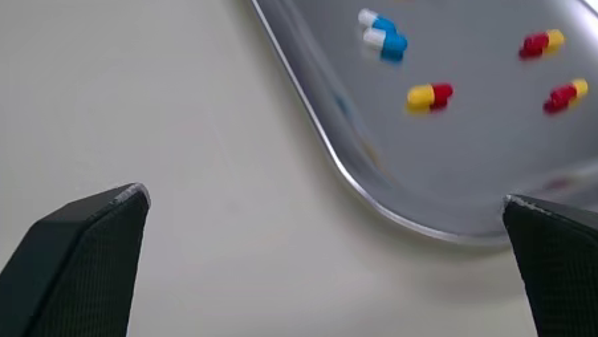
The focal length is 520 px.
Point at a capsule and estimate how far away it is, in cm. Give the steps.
Position in the image: (391, 44)
Edges: (364, 39), (405, 48)
Span in the image = √((405 − 364)² + (48 − 39)²) = 42 px
Real span ≈ 2.0 cm
Depth = focal length × real span / span in the image = 520 × 2.0 / 42 = 24.8 cm
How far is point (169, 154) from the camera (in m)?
0.20
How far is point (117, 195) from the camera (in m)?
0.09
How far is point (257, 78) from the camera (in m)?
0.23
